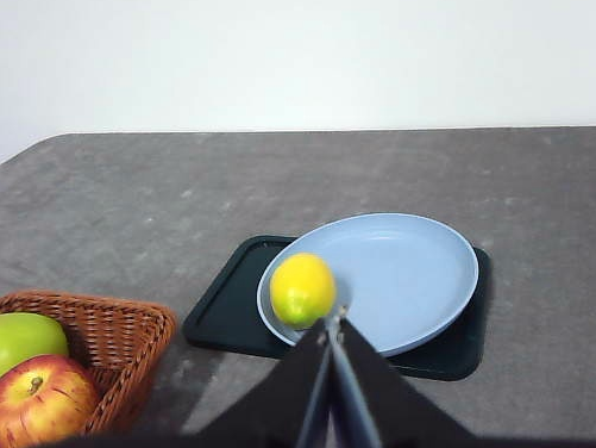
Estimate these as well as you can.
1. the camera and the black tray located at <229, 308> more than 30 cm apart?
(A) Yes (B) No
(A) Yes
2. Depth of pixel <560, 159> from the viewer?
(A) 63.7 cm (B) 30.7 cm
(A) 63.7 cm
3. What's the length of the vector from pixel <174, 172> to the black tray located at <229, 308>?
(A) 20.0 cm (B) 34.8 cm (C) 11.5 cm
(B) 34.8 cm
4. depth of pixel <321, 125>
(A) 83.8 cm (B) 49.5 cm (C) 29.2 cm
(A) 83.8 cm
